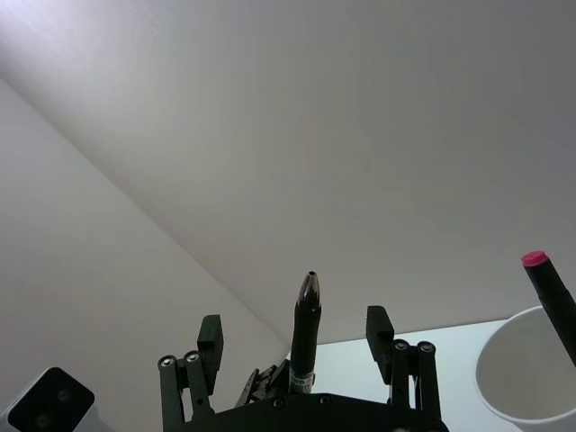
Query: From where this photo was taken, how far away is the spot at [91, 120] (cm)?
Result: approximately 70.2 cm
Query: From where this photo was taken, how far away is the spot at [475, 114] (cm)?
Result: approximately 30.0 cm
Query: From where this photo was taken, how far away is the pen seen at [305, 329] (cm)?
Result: approximately 16.1 cm
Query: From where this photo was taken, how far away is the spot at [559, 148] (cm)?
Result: approximately 28.1 cm
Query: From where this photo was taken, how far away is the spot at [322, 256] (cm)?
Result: approximately 57.1 cm
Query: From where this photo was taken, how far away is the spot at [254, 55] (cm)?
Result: approximately 38.6 cm
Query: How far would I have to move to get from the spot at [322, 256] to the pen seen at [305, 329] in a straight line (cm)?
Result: approximately 41.4 cm
